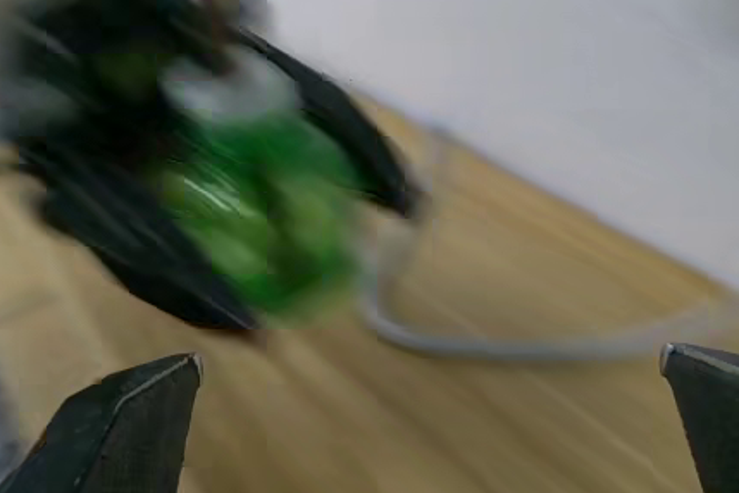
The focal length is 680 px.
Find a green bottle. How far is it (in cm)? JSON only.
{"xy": [257, 188], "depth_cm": 15.9}
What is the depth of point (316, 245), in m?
0.161
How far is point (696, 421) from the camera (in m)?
0.095
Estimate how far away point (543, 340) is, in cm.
32.6
